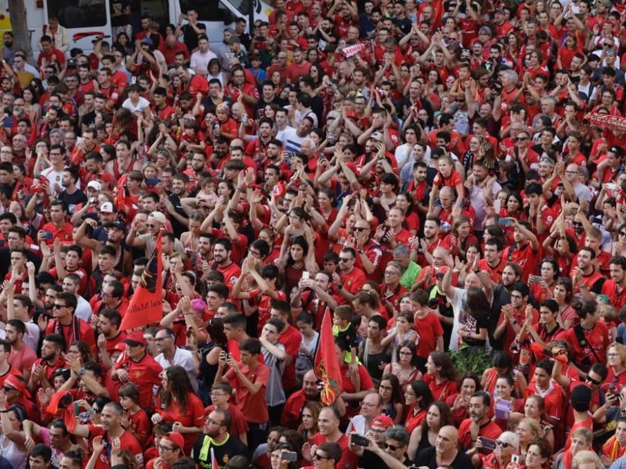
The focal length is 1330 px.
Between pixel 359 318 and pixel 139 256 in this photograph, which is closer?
pixel 359 318

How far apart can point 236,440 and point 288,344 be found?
59.8 inches

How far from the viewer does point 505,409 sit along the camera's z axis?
1043 centimetres

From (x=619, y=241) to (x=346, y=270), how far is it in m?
2.74

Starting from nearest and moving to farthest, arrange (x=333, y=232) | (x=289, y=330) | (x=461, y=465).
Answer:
(x=461, y=465) → (x=289, y=330) → (x=333, y=232)

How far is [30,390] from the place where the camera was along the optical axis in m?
11.9

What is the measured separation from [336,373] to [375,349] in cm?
120

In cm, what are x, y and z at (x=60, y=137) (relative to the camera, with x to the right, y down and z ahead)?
(-331, -127, 1741)

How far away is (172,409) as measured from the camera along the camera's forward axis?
1097 cm

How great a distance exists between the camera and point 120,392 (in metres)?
11.0

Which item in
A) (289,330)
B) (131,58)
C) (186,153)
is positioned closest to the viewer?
(289,330)

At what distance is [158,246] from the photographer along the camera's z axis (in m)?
12.9

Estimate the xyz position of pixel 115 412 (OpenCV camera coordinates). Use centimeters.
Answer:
(-159, 144, 1073)

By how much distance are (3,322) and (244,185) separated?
3316mm

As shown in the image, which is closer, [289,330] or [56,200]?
[289,330]

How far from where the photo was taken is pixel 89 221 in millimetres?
14473

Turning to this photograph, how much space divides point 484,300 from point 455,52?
755 cm

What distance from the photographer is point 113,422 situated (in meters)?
10.7

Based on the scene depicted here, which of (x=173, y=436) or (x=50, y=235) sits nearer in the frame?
(x=173, y=436)

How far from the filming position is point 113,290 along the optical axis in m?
12.8

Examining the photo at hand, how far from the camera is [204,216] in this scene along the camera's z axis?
1469 cm

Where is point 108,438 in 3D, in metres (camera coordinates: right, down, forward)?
(-1.67, 1.67, 10.85)

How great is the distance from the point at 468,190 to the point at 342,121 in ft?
9.64
